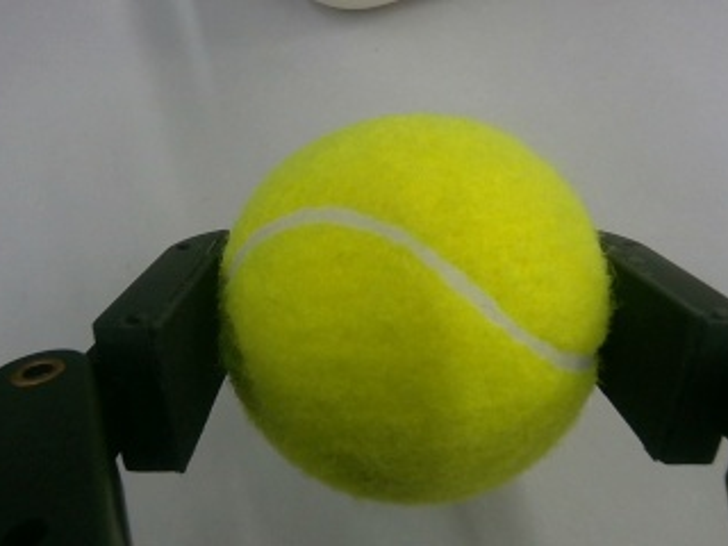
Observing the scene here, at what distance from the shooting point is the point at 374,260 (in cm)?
7.3

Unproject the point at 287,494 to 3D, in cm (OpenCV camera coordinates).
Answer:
(-2.2, 6.4, 14.2)

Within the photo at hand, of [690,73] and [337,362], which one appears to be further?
[690,73]

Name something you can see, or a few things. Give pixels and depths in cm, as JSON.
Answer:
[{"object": "yellow tennis ball", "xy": [412, 308], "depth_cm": 7.2}]

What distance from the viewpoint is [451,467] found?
0.08 metres

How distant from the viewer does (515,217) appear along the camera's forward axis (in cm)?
7.5

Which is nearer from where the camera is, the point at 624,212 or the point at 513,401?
the point at 513,401

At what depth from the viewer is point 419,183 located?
7.5 cm

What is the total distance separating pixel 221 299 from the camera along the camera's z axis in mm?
88

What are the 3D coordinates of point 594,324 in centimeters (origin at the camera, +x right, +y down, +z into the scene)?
(3.9, 0.9, 8.2)

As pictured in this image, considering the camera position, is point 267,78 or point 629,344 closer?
point 629,344

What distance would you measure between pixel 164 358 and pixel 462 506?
0.341 ft

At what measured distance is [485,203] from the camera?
0.07 meters

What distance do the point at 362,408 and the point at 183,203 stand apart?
11.9 centimetres

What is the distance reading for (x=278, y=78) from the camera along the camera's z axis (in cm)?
17.9

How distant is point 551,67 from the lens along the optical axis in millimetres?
177

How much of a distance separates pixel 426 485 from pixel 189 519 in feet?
0.31

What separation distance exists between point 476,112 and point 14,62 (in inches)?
6.81
